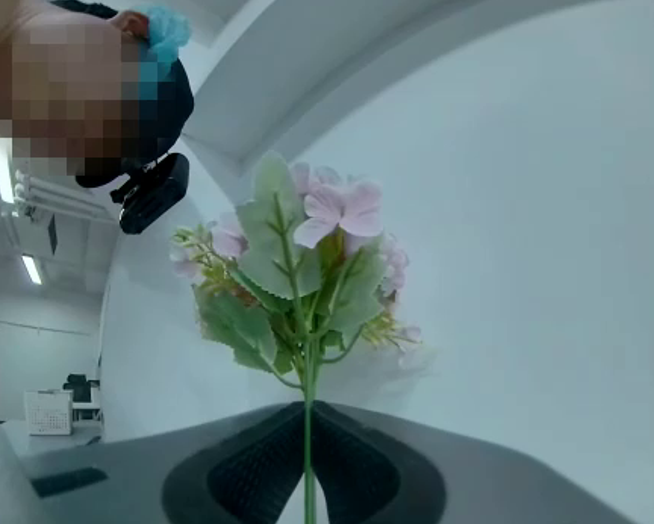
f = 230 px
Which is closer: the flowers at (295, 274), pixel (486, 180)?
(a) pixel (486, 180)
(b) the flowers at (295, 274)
(b)
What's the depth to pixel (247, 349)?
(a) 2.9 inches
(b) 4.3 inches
(b)
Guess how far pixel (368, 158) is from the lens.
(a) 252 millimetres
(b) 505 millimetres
(a)
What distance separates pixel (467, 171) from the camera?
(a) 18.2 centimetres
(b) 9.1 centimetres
(a)
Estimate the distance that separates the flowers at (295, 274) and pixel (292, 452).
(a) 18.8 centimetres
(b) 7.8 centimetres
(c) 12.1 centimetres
(b)
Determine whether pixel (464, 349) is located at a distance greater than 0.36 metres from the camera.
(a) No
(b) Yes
(a)
